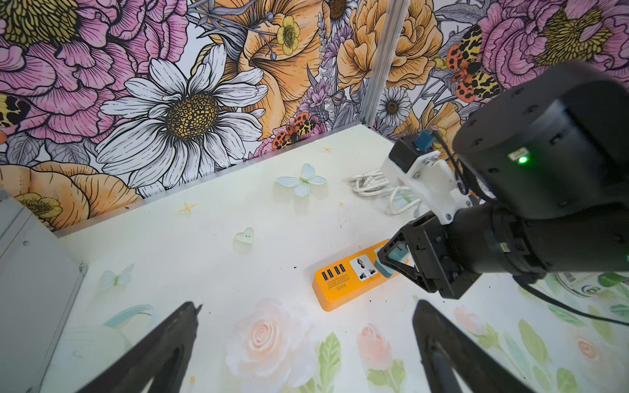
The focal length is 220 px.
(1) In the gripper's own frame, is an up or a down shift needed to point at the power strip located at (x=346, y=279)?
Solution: Down.
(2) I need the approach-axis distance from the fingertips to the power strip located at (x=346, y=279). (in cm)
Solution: 17.9 centimeters.
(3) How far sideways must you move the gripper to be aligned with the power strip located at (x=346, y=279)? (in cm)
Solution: Right: 5.8 centimeters.
